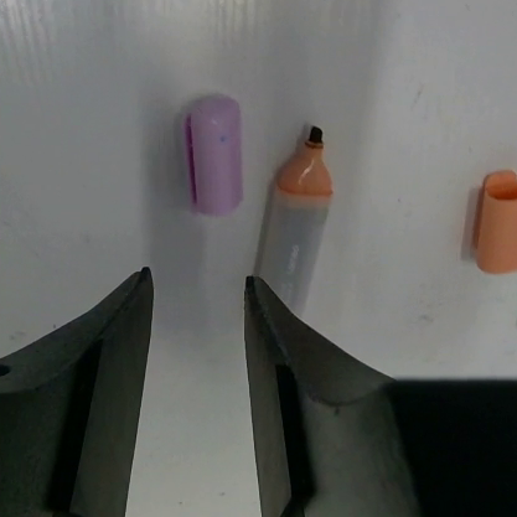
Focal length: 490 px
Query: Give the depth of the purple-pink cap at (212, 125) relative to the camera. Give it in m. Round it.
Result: 0.17
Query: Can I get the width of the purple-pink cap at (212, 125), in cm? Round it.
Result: 2
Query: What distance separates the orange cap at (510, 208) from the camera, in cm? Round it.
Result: 20
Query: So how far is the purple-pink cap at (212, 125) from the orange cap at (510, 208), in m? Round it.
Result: 0.13
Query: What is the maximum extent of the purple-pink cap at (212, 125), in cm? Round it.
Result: 4
